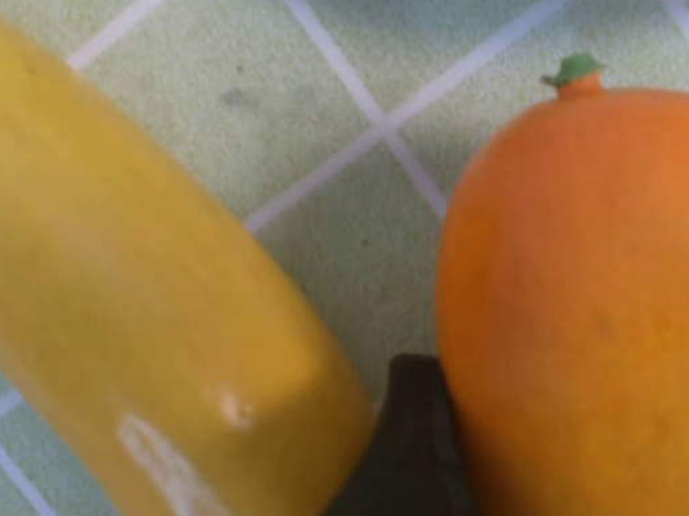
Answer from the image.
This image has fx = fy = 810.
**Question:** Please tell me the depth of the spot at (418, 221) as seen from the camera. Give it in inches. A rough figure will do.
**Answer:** 5 inches.

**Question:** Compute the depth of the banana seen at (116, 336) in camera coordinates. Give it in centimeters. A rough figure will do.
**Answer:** 10 centimeters.

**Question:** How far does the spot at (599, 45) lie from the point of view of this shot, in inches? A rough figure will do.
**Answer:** 5 inches.

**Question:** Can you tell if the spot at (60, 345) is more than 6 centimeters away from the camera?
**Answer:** Yes.

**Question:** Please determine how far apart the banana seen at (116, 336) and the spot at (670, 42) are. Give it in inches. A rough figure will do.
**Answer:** 4 inches.

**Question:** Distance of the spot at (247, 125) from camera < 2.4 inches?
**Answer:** No.

